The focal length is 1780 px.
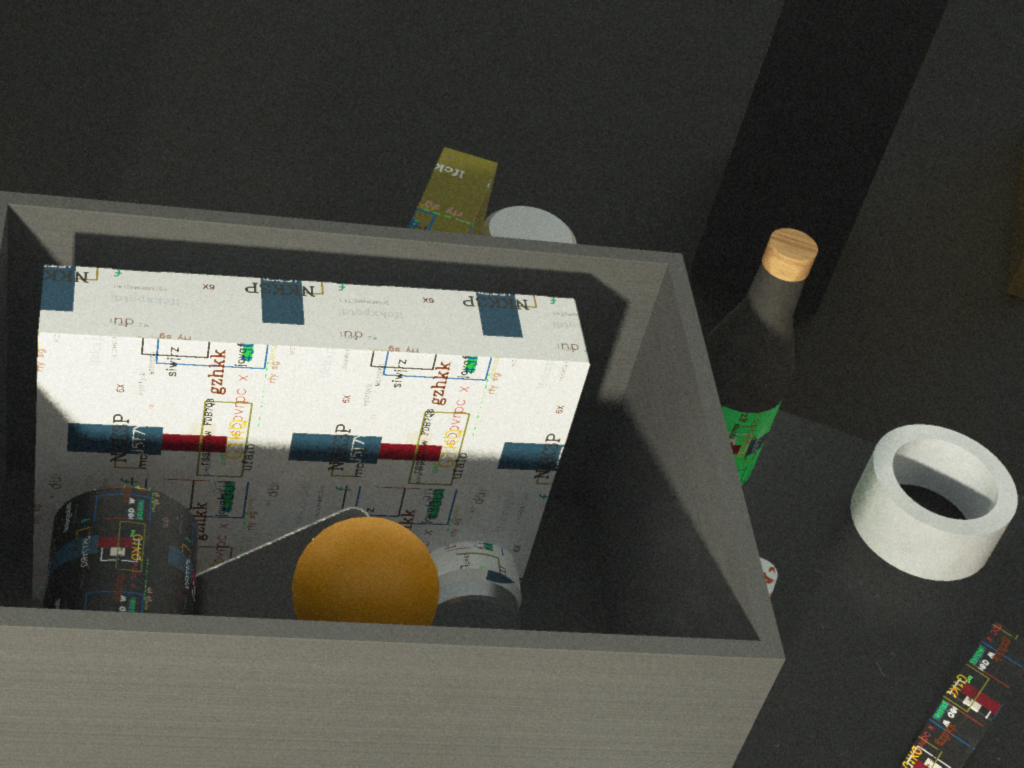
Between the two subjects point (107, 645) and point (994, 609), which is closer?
point (107, 645)

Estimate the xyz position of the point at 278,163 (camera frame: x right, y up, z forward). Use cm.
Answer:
(-35.9, 33.9, 273.2)

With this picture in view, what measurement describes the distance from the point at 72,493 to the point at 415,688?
0.877 ft

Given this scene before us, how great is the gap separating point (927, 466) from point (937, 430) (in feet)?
0.095

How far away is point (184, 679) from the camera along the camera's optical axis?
32.17 inches

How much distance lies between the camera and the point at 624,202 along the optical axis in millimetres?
2837

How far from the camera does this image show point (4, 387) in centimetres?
105.5

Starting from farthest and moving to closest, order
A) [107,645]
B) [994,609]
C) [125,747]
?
[994,609]
[125,747]
[107,645]

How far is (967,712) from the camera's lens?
3.370ft

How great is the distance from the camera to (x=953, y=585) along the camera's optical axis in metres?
1.224

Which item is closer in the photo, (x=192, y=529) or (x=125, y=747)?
(x=125, y=747)

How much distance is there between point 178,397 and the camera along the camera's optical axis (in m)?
0.954

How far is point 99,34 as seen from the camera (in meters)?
2.880

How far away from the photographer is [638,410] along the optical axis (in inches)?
43.08

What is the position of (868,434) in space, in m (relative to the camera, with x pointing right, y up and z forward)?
(0.513, -0.073, 2.554)

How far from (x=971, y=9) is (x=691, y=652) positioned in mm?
2939

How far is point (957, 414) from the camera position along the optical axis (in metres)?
2.625

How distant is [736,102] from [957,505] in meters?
1.924

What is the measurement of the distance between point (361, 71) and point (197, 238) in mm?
1996

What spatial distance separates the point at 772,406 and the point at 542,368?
226mm

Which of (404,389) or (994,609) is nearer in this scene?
(404,389)

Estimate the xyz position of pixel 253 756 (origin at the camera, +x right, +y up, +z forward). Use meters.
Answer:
(-0.126, -0.182, 0.866)

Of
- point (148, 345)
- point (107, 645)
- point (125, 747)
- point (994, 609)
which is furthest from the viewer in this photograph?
point (994, 609)
